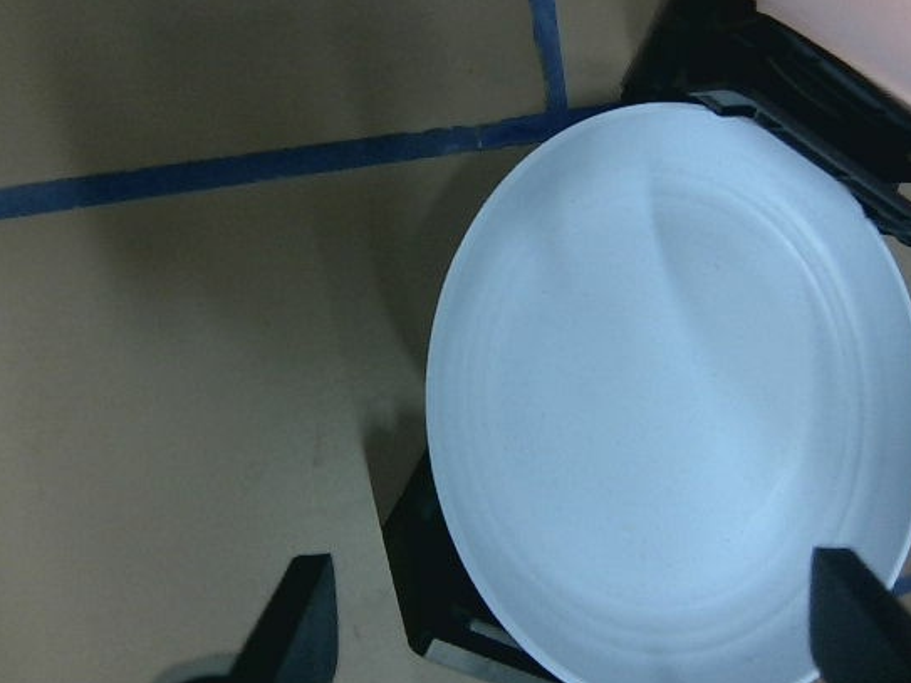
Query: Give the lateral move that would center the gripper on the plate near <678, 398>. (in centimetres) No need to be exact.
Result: About 5 cm right.
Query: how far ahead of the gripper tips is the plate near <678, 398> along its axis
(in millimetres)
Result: About 130 mm along the axis.
